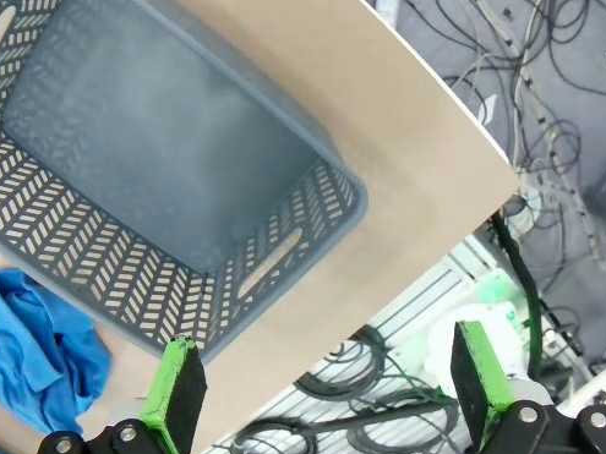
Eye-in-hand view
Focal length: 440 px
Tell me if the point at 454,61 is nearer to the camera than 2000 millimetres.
yes
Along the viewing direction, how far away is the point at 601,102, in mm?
1269
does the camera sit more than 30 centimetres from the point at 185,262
yes
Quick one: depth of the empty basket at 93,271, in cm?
36
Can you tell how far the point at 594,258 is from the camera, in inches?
63
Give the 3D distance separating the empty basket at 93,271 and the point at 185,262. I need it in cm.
11
